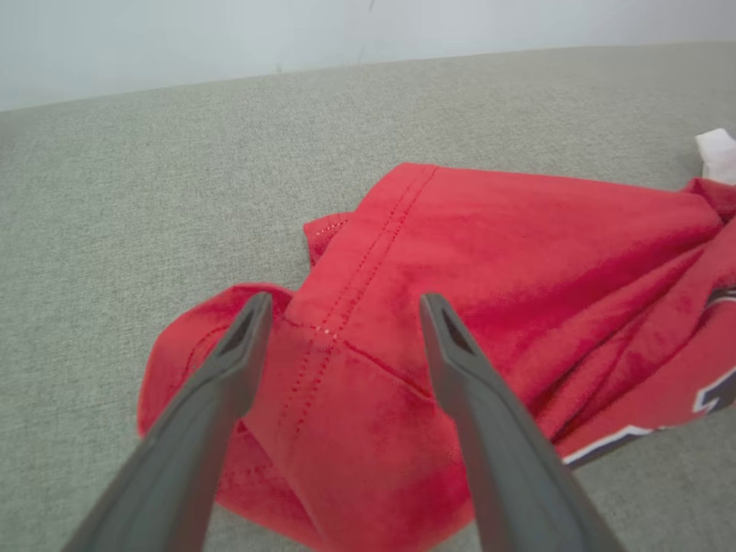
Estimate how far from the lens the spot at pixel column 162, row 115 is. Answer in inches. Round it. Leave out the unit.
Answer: 9
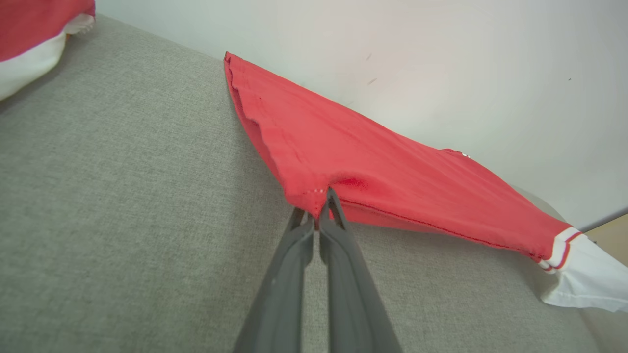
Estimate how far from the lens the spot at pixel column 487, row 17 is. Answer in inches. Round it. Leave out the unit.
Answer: 15
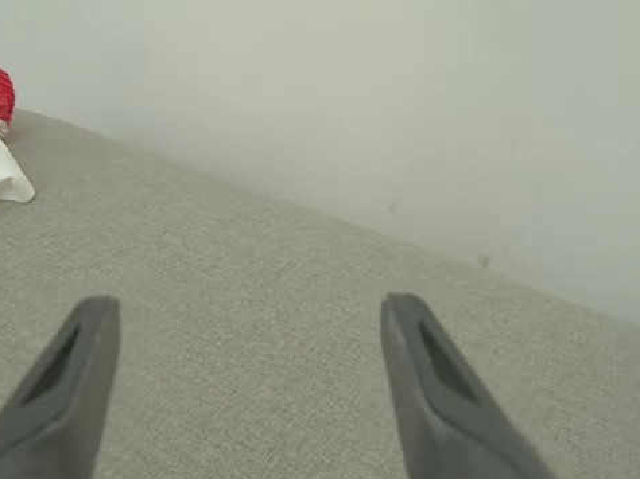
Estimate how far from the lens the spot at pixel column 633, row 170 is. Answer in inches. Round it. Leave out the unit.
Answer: 19
